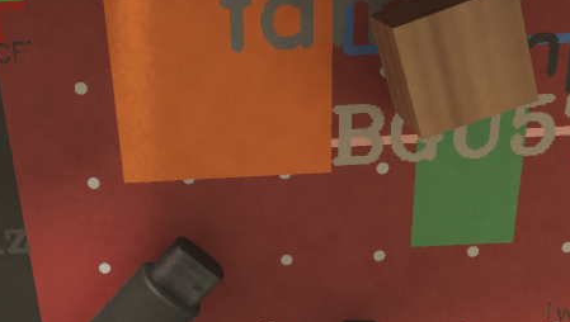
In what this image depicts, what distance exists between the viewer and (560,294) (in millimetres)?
152

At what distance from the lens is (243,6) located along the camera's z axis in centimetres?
12.7

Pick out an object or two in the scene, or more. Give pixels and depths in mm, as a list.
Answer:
- block (456, 55): 114 mm

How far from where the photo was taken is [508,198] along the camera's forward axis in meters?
0.14

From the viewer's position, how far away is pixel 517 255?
5.83 inches
